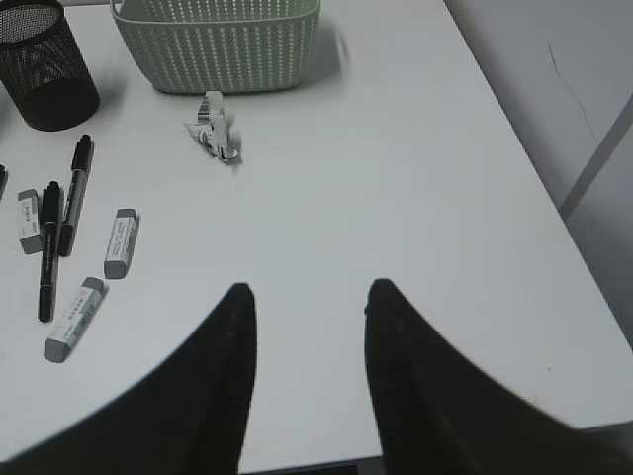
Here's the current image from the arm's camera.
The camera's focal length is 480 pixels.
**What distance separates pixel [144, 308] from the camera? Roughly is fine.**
14 inches

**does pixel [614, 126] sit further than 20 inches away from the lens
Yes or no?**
no

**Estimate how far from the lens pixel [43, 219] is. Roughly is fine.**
16 inches

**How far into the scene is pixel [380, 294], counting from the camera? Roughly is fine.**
4 inches

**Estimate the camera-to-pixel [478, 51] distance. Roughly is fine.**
22 inches

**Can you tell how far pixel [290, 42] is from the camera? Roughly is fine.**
18 inches

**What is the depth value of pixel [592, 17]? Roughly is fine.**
15 inches

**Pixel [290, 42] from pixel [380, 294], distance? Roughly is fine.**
16 inches

